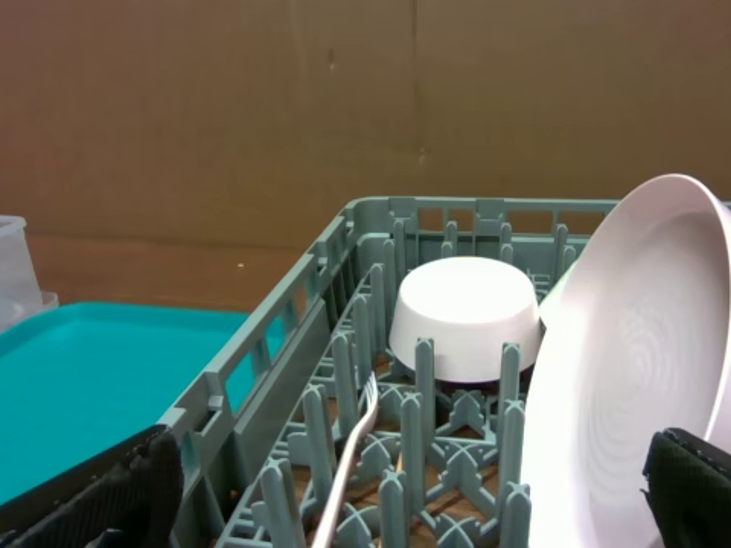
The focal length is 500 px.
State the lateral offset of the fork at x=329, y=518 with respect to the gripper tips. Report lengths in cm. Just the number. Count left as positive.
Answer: +4.3
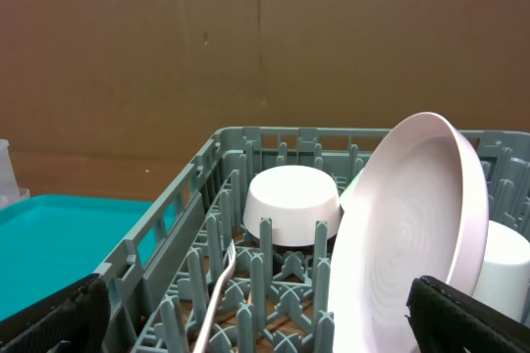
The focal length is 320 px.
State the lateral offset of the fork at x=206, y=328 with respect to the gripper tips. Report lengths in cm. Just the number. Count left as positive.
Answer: +4.3
